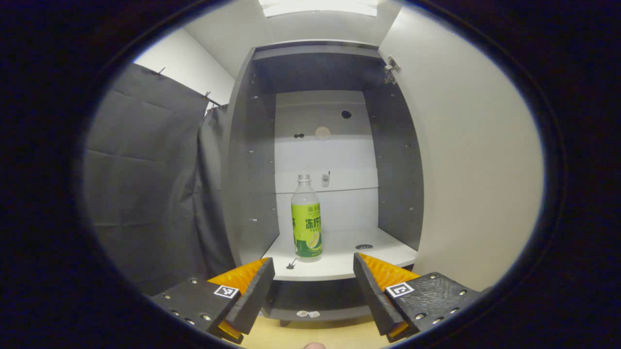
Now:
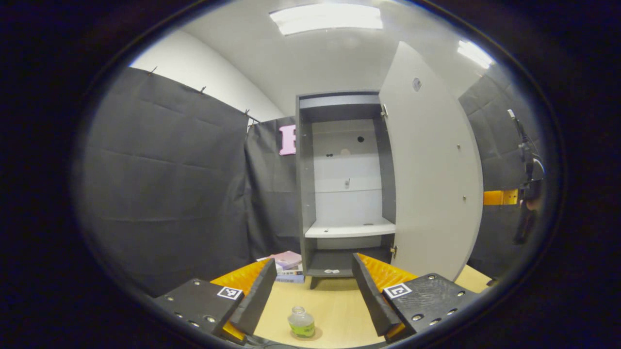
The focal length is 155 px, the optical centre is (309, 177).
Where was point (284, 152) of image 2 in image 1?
hidden
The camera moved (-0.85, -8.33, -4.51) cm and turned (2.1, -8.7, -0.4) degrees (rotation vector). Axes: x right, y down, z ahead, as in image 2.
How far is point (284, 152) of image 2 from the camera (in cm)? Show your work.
Match in image 1: hidden, so can't triangulate
Depth by eye ≈ 85.4 cm
